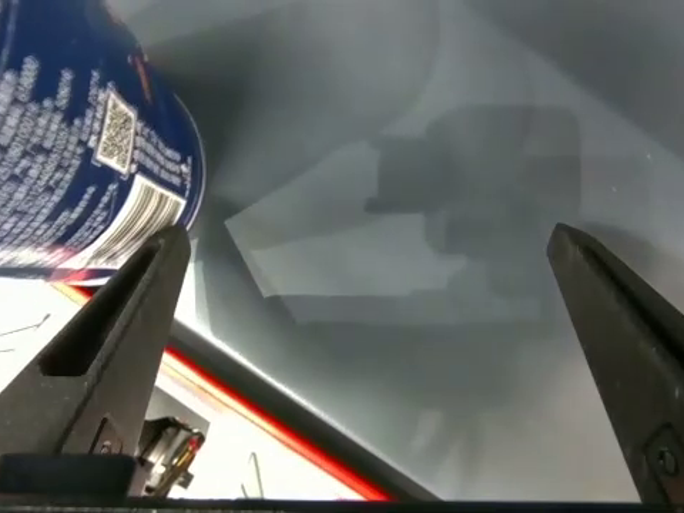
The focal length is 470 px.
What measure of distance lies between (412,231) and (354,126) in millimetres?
40

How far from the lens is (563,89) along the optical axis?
15.6 centimetres

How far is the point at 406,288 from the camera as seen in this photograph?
0.153 meters

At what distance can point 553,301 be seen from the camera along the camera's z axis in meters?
0.154

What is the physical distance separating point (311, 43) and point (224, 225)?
0.216 ft

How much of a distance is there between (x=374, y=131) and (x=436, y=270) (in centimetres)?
5.0

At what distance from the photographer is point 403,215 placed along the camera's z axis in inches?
6.07

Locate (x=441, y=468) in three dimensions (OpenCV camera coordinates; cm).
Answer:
(3.2, 6.8, 15.2)

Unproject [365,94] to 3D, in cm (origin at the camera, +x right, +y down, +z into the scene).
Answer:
(0.8, -5.3, 15.3)

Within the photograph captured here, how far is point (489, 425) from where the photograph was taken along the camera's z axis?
6.02 inches

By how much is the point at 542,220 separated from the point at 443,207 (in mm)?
33

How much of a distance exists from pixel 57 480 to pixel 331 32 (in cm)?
14.1

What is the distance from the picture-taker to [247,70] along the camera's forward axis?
152 mm

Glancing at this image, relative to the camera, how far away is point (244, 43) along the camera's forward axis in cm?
15.1

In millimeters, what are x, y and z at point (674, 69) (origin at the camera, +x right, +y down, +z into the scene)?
(112, -63, 160)

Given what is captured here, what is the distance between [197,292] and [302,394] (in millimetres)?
47

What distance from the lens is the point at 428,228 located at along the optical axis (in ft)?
0.506

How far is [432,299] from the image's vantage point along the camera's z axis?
153mm
